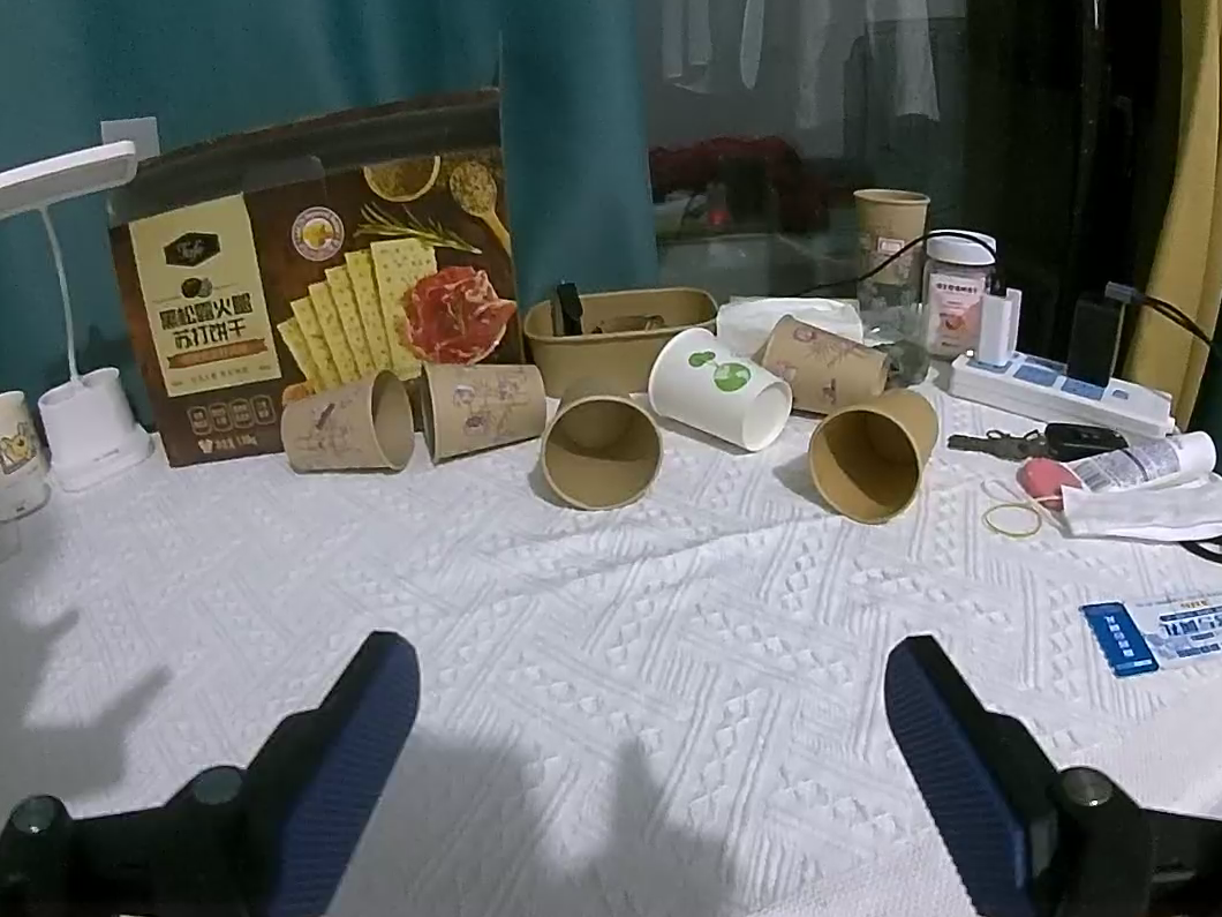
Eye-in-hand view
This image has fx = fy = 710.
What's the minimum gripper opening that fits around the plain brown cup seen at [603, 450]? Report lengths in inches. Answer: 3.0 inches
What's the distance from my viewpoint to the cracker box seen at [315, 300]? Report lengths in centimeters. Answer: 48.4 centimeters
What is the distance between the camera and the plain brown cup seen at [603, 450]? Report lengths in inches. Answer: 17.9 inches
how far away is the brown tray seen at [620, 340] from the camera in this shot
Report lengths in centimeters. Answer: 55.6 centimeters
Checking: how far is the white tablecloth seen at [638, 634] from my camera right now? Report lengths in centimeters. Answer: 33.8 centimeters
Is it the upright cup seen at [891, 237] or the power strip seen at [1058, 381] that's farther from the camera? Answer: the upright cup
